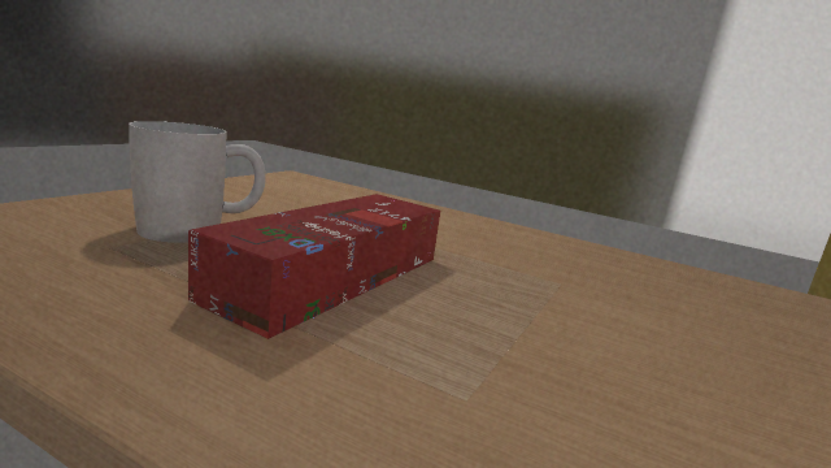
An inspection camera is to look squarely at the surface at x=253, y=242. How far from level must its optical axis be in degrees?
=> 90
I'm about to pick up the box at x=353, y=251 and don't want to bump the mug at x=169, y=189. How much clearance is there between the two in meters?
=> 0.081
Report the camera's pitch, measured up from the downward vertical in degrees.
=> 74
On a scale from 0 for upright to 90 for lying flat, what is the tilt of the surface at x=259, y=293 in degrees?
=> 0
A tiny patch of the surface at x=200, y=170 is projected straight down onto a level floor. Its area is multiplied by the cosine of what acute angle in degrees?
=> 89
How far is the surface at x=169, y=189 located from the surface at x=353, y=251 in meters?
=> 0.166
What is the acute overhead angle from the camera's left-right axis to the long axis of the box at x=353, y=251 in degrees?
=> 60
